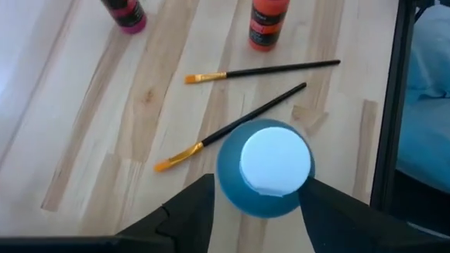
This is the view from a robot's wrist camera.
In a horizontally flipped copy of this image, which side of the white cap at (276,159) would the pink paint bottle at (126,11) be on, right or left?
A: left
B: right
Answer:
B: right
Reading the image from right to left, which do you come to first, the white cap at (276,159) or the pink paint bottle at (126,11)?
A: the white cap
B: the pink paint bottle
Answer:
A: the white cap
Of the statements the pink paint bottle at (126,11) is nearer or the white cap at (276,159) is nearer, regarding closeness to the lens, which one holds?
A: the white cap is nearer
B: the pink paint bottle is nearer
Answer:
A: the white cap is nearer
Suppose a leash fixed at the camera lets a toy go as far as the pink paint bottle at (126,11) at most. Could the toy get to the white cap at (276,159)?
A: no
B: yes
Answer:
B: yes
